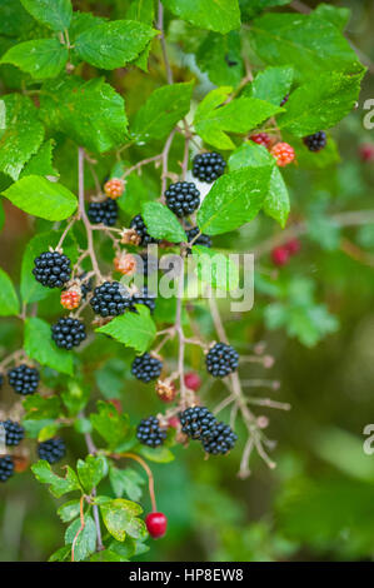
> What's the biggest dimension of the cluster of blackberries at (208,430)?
1.1 inches
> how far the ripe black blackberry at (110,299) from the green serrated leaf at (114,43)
4.5 inches
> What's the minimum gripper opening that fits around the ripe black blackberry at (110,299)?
0.7 inches
